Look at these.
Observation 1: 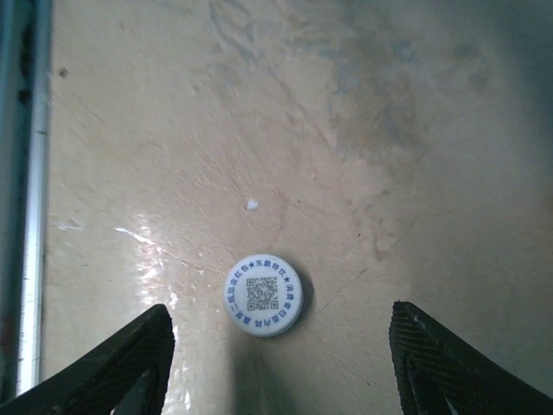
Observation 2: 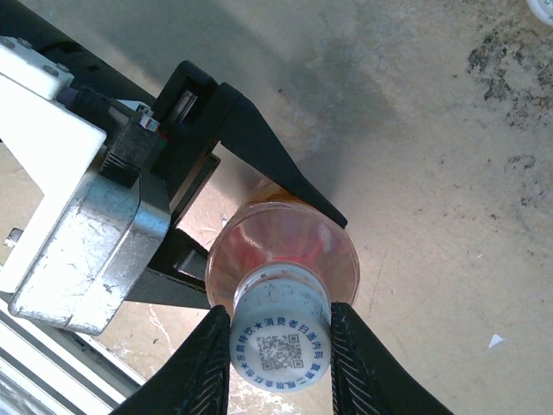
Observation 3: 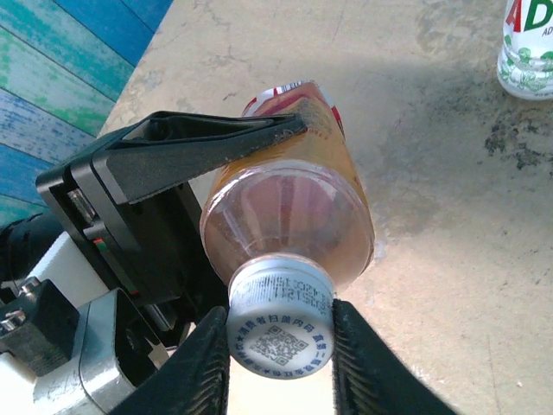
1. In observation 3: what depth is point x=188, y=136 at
I'd estimate 6.5 inches.
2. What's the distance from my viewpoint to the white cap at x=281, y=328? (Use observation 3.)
3.5 inches, roughly.
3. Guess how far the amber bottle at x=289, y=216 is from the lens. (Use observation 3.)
About 4.5 inches from the camera.
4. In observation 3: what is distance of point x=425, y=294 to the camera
Maybe 11.3 inches.
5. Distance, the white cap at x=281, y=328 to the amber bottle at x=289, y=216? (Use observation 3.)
Around 1.5 inches, point to point.
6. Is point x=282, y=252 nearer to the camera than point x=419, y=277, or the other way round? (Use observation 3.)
The closer one is point x=282, y=252.
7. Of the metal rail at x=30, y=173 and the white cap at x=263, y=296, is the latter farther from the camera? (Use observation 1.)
No
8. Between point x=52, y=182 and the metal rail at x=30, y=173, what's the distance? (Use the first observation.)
The distance is about 0.6 inches.
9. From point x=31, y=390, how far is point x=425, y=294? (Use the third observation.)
The distance is about 10.9 inches.
